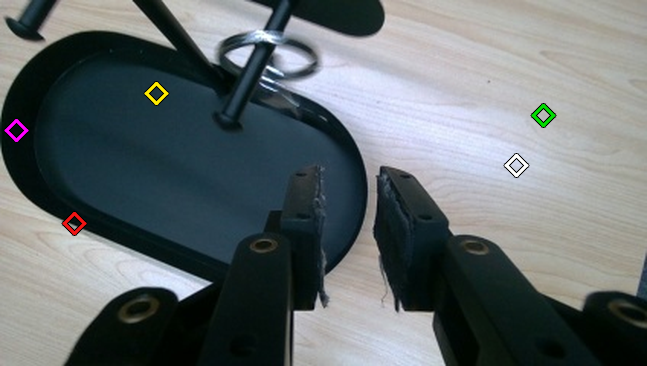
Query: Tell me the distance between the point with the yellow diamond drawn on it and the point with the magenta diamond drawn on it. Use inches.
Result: 4.5
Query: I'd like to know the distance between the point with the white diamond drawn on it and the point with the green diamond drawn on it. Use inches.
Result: 1.9
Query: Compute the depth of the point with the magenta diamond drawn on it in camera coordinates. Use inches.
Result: 10.7
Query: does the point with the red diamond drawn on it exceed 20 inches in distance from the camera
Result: no
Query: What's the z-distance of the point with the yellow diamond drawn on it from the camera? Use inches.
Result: 11.2
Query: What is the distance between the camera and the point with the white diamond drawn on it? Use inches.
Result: 10.7
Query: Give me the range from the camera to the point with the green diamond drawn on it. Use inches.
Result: 10.8
